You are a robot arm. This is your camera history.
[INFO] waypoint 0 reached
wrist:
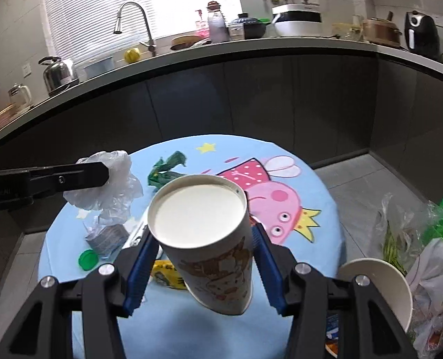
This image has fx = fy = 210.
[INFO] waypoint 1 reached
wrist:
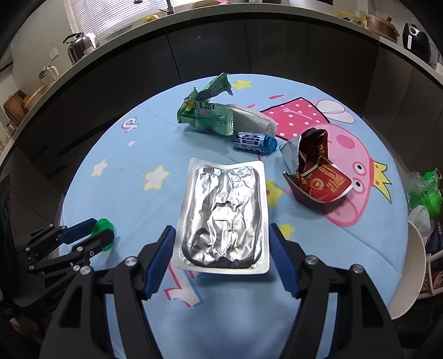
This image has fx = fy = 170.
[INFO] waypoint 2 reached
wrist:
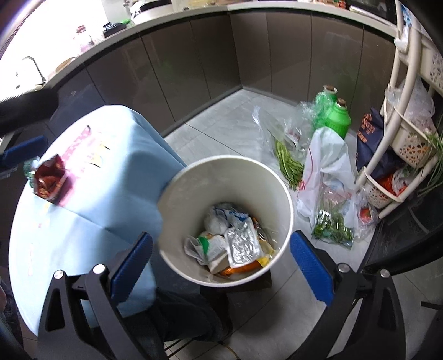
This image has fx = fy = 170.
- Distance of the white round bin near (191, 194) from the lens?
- 11.8 inches
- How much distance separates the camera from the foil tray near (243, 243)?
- 11.8 inches
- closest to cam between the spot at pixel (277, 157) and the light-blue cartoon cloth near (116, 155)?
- the light-blue cartoon cloth near (116, 155)
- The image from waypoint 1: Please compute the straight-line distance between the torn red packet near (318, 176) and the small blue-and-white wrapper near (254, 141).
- 3.1 inches
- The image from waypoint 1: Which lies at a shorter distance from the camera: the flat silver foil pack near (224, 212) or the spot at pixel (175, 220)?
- the flat silver foil pack near (224, 212)
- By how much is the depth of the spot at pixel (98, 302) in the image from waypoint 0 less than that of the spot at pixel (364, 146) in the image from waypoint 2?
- 17.4 inches
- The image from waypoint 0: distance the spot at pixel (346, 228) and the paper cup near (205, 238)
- 39.8 inches
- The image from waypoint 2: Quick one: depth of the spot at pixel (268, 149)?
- 32.8 inches
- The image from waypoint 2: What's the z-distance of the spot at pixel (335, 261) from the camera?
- 20.1 inches
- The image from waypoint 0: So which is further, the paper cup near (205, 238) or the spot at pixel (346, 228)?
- the spot at pixel (346, 228)
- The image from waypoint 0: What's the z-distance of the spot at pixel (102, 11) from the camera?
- 34.7 inches
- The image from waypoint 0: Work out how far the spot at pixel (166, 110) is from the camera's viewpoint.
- 34.2 inches
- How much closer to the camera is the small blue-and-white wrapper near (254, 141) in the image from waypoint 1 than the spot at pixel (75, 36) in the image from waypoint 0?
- 29.4 inches
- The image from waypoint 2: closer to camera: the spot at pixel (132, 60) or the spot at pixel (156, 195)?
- the spot at pixel (156, 195)
